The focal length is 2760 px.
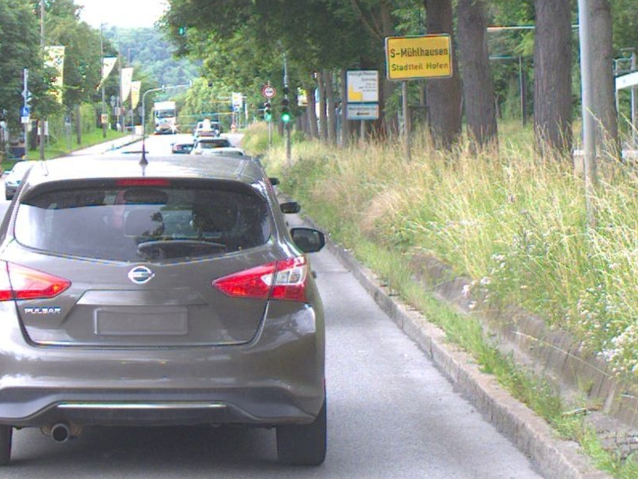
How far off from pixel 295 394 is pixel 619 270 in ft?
13.2

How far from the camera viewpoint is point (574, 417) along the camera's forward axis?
14.0m

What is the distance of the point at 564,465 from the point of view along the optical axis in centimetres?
1324

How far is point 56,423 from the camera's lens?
1236 cm

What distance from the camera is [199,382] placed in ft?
40.7

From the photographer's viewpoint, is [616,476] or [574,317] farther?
[574,317]

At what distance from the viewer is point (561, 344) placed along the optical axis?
17.4 m

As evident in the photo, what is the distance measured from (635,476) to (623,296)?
11.2 ft

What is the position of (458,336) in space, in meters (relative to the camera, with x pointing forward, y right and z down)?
(20.86, 1.04, 0.72)

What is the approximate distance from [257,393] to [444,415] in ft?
12.9

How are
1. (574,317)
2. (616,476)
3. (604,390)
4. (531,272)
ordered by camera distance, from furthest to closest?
1. (531,272)
2. (574,317)
3. (604,390)
4. (616,476)

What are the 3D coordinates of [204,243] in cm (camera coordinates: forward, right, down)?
(1274, -53, 2)

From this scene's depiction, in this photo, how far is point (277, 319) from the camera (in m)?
12.6

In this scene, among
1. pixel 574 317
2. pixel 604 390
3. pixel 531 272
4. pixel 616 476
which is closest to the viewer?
pixel 616 476

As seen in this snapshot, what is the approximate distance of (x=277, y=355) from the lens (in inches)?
493

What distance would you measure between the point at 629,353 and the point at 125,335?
11.3 ft

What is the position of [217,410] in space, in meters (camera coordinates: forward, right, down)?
(12.45, -0.46, 0.77)

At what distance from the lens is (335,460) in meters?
13.0

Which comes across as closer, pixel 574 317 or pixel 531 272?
pixel 574 317

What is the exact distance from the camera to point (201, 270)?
12.5m

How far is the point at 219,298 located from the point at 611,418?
264cm

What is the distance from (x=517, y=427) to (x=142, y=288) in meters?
3.56
